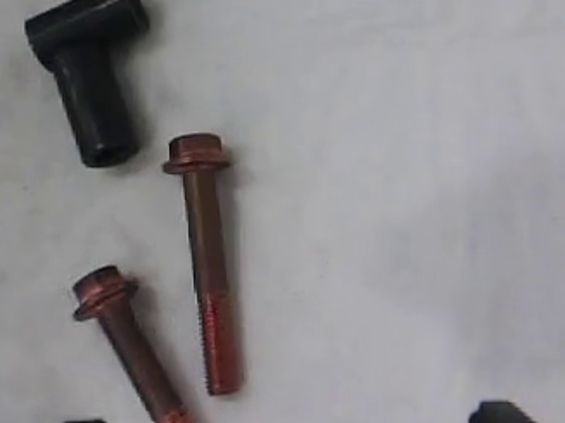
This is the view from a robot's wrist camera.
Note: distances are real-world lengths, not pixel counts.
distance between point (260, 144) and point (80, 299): 3.1 inches
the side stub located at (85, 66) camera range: 11.4 inches
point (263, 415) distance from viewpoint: 10.4 inches
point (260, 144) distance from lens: 11.4 inches
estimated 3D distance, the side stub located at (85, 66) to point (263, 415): 5.2 inches
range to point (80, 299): 10.8 inches
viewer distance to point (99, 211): 11.7 inches
